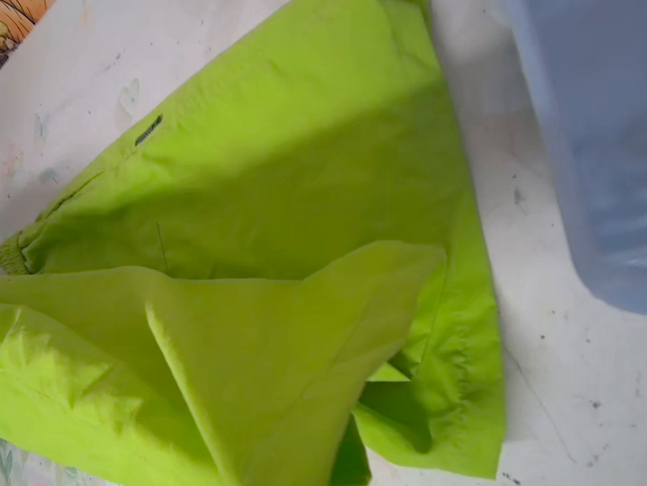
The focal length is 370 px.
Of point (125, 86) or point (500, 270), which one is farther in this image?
point (125, 86)

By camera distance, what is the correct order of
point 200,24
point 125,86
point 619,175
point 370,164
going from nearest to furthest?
point 619,175 < point 370,164 < point 200,24 < point 125,86

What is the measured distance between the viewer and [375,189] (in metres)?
0.241

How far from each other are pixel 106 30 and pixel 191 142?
0.204 metres

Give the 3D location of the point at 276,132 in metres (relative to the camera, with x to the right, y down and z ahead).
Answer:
(-0.036, -0.073, 0.276)

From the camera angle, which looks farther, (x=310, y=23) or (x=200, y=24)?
(x=200, y=24)

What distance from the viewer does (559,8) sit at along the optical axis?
21.2 cm

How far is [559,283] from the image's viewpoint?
20.5 centimetres

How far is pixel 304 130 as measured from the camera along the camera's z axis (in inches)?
10.47

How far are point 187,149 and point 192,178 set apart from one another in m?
0.023

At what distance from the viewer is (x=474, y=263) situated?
0.705ft

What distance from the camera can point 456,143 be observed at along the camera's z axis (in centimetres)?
22.5

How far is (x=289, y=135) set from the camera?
0.891 feet

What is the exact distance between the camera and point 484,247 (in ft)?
0.708

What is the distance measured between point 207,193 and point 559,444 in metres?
0.274

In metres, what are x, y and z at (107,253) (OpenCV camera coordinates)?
(-0.225, 0.010, 0.354)

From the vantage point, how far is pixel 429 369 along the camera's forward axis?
21.2 centimetres

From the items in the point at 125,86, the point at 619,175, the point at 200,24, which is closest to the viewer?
the point at 619,175

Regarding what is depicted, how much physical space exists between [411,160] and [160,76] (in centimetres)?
25.8

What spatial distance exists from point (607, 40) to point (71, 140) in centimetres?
48.7

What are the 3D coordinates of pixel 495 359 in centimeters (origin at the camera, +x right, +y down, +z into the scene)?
(8.8, 5.8, 20.6)

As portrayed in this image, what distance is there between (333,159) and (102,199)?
0.844 ft
